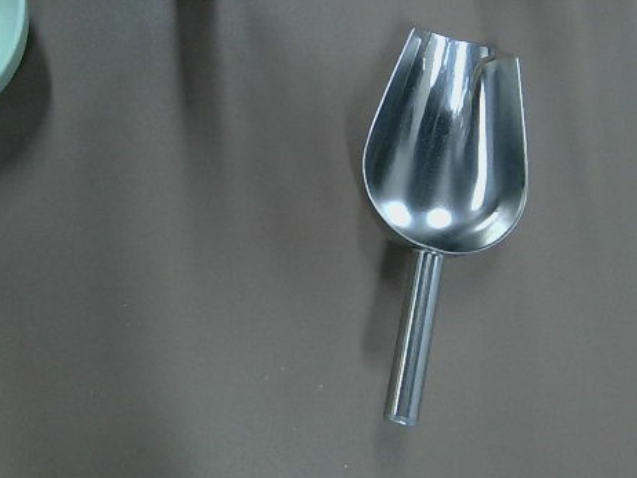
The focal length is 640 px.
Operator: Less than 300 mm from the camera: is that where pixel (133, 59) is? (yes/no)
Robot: no
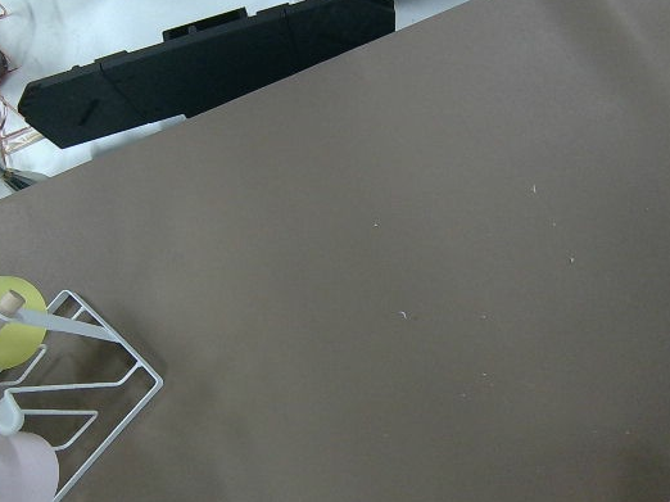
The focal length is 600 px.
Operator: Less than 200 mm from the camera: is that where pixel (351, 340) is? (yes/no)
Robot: no
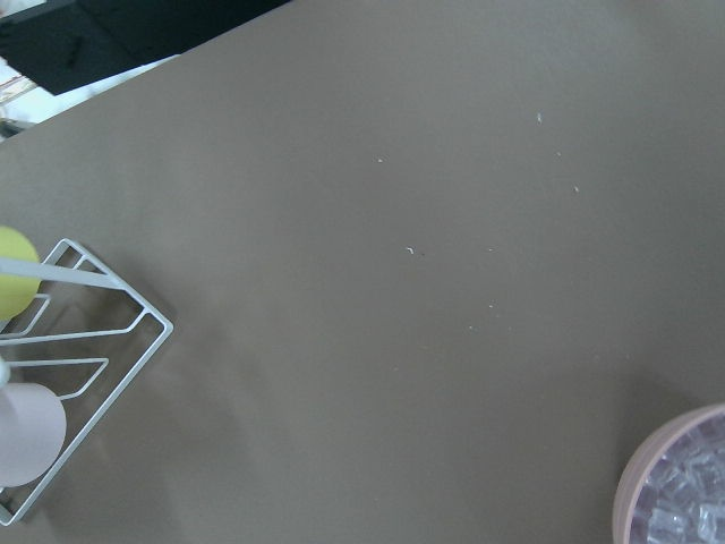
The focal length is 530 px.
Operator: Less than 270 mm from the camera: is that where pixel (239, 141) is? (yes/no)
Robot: no
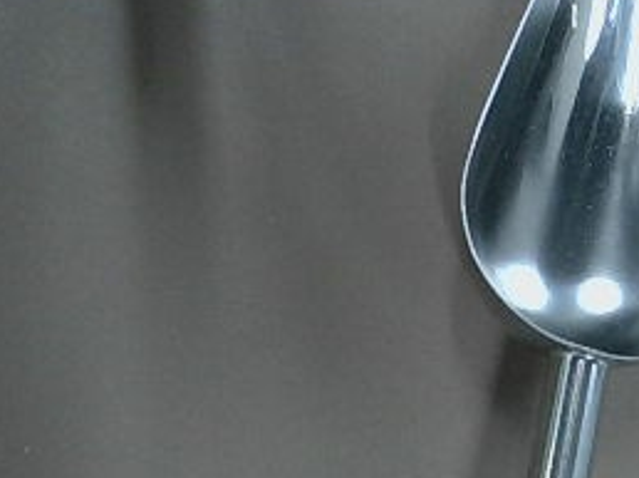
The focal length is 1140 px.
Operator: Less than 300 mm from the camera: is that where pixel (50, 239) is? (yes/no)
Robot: no
